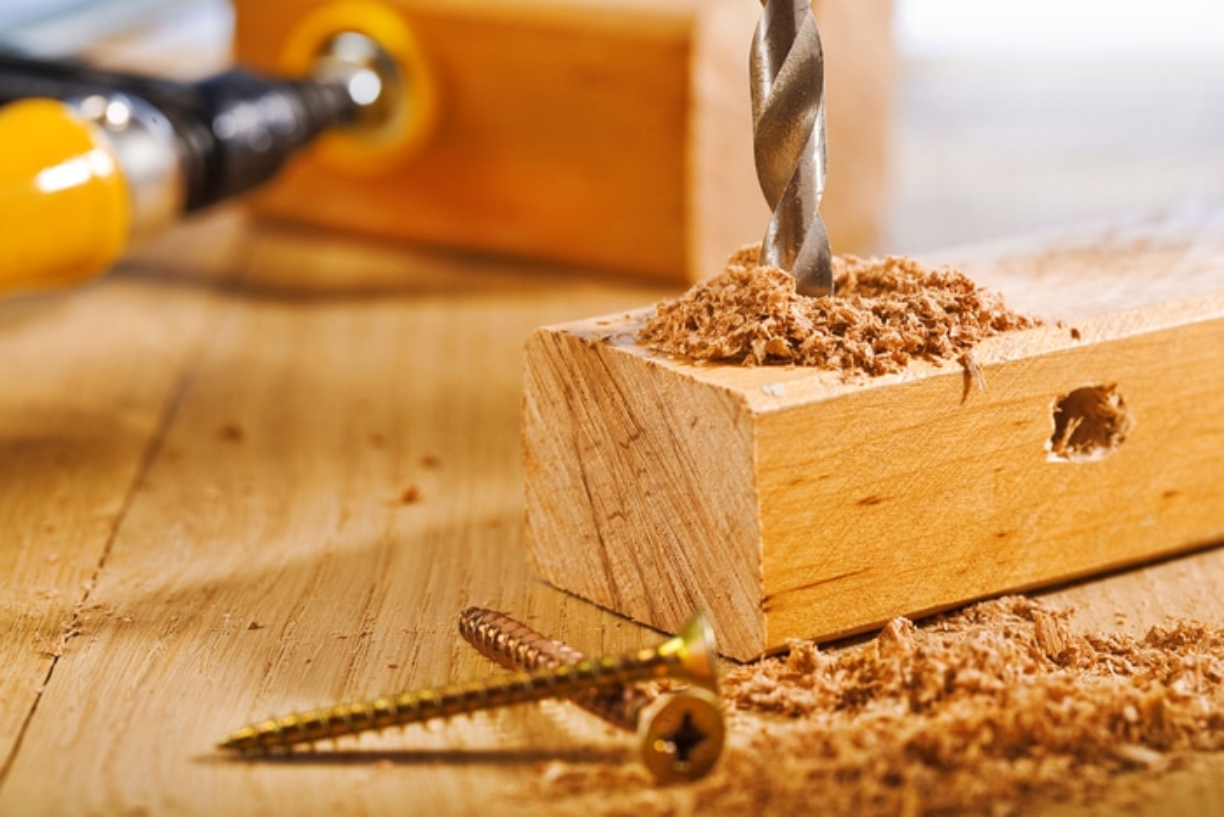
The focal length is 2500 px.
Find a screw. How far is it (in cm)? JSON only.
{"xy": [488, 693], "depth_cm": 23.4}
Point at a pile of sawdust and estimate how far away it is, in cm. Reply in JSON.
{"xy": [834, 324], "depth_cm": 26.1}
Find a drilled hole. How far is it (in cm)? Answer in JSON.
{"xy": [1088, 424], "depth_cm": 27.7}
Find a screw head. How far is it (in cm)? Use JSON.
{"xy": [682, 733], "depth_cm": 23.3}
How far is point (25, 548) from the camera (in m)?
0.30
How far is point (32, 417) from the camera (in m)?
0.35
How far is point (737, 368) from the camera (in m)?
0.26
